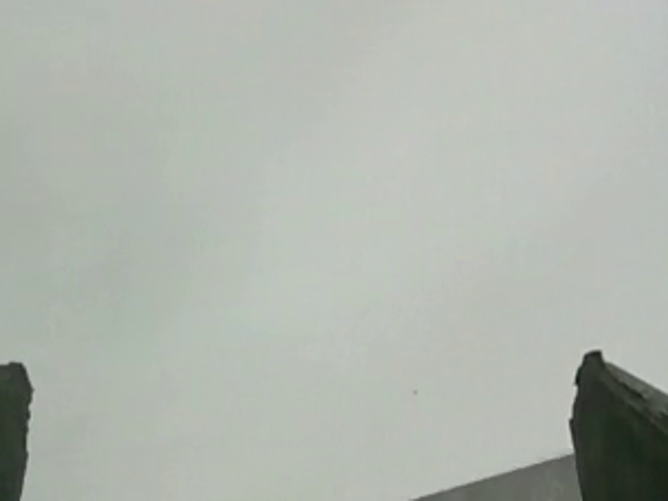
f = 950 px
Give me the range from the camera to the spot at x=181, y=152. Report lengths in centimeters. No need to be exact.
32 centimetres.
Tell me how far into the scene the spot at x=295, y=321 sits, measured from the camera. Report lengths in centimeters. No need to be exact.
35 centimetres.
Which is the more faraway one, the spot at x=34, y=16 or the spot at x=242, y=469?
The spot at x=242, y=469.
Find the depth of the spot at x=150, y=88. Report lengths in centimeters. No need to be exact.
31 centimetres.
Checking: how far is the spot at x=157, y=348 from my camera right now? Report lengths in centimeters. No need to be exact.
31 centimetres.
What distance separates the spot at x=148, y=444 from the camera? Report lengths in centimeters. No need to be exact.
31 centimetres.
